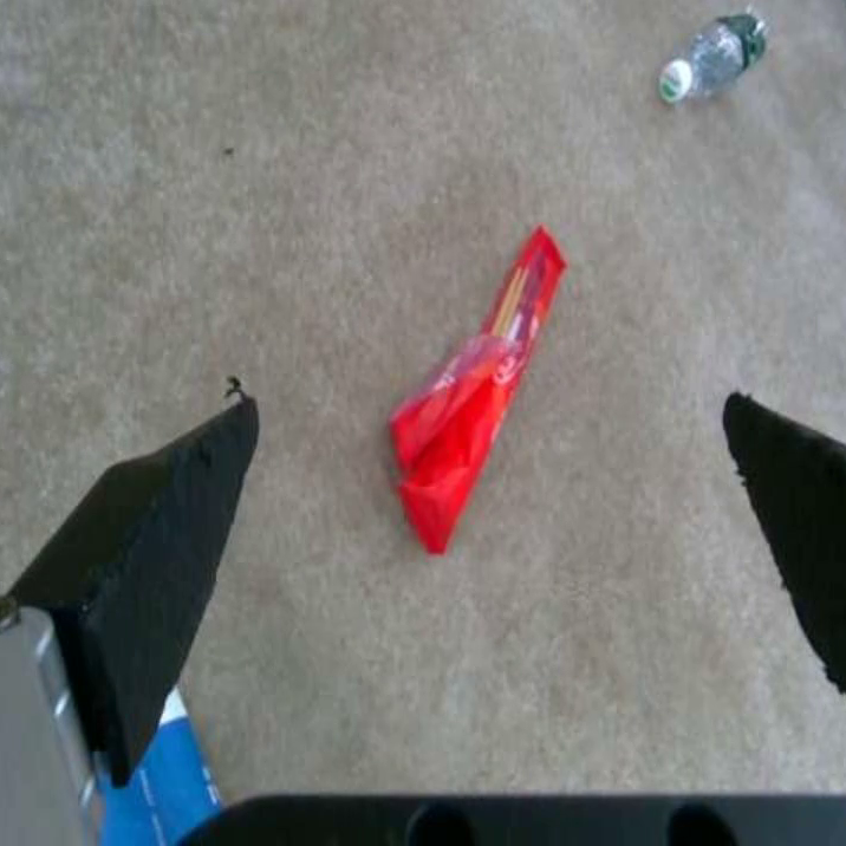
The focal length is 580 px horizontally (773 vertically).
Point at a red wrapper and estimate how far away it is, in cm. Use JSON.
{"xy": [444, 428], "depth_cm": 40.1}
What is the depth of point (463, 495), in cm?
39.3
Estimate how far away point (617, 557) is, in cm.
48.5
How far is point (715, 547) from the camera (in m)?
0.543
